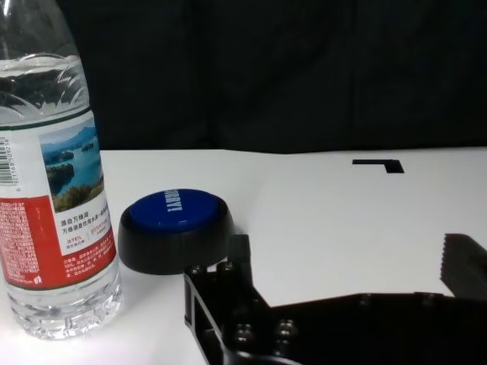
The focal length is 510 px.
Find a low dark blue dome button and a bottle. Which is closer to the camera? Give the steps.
Low dark blue dome button: at (173, 230), depth ≈ 34.1 cm
Bottle: at (20, 93), depth ≈ 23.8 cm
Comparison: 23.8 < 34.1
Closer to the camera: bottle
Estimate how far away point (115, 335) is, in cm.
28.7
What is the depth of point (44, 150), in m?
0.248
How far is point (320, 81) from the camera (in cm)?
54.1
